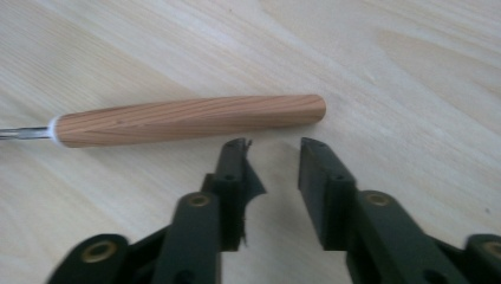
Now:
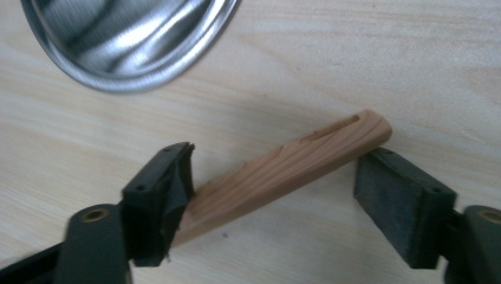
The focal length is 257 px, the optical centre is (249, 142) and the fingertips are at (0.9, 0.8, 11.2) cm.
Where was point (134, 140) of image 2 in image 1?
[103, 17]
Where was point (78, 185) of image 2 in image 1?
[28, 47]
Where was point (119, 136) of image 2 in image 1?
[90, 11]
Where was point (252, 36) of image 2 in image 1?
out of view
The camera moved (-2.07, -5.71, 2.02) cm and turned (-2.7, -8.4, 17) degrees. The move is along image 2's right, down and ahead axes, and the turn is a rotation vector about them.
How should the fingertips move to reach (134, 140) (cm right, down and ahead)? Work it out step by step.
Same point in image 1: (103, 17)
Lens distortion: small
Without the rotation = (103, 17) rotated by (2.7, 8.4, -17) degrees = (117, 53)
Disparity in y = 53 − 140 = -87 px
Pixels from centre = 53 − 142 = -89 px
Depth = (focal length × move down − pixels from centre × move ahead) / disparity = (257 × (-5.71) − (-89) × 2.02) / (-87) = (-1467.47 − (-179.78)) / (-87) = -1287.69 / (-87) = 14.8 cm
Right of the camera = (x − centre x) × depth / focal length = (134 − 249) × 14.8 / 257 = -6.6 cm
Down from the camera = (y − centre y) × depth / focal length = (140 − 142) × 14.8 / 257 = -0.1 cm
From the fingertips = (right, down, depth) − fingertips = (-6.6, -0.1, 14.8) − (0.9, 0.8, 11.2) = (-7.5, -0.9, 3.6) cm
Is that point where the fingertips would close? no
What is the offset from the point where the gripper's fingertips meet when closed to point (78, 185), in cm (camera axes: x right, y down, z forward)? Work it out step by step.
Same point in image 1: (28, 47)
Lens distortion: small
Without the rotation = (28, 47) rotated by (2.7, 8.4, -17) degrees = (67, 102)
Disparity in y = 102 − 185 = -83 px
Pixels from centre = 102 − 142 = -40 px
Depth = (focal length × move down − pixels from centre × move ahead) / disparity = (257 × (-5.71) − (-40) × 2.02) / (-83) = (-1467.47 − (-80.8)) / (-83) = -1386.67 / (-83) = 16.7 cm
Right of the camera = (x − centre x) × depth / focal length = (78 − 249) × 16.7 / 257 = -11.1 cm
Down from the camera = (y − centre y) × depth / focal length = (185 − 142) × 16.7 / 257 = 2.8 cm
From the fingertips = (right, down, depth) − fingertips = (-11.1, 2.8, 16.7) − (0.9, 0.8, 11.2) = (-12.0, 2.0, 5.5) cm
Is that point where the fingertips would close? no
